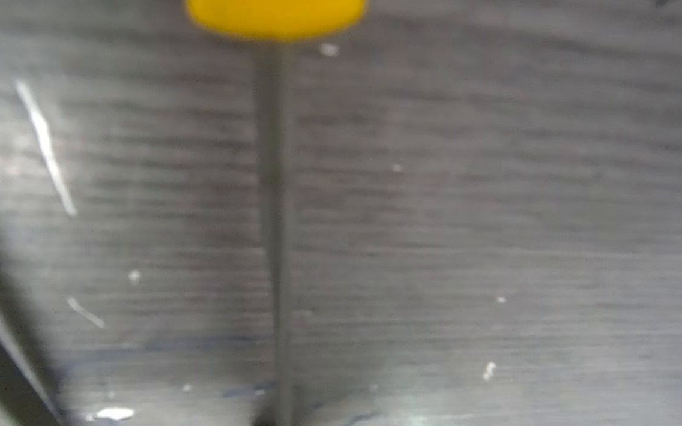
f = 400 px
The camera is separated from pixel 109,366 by 6 cm.
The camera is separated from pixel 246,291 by 6 cm.
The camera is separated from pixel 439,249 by 6 cm.
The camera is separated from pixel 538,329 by 8 cm.
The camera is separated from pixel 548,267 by 7 cm.
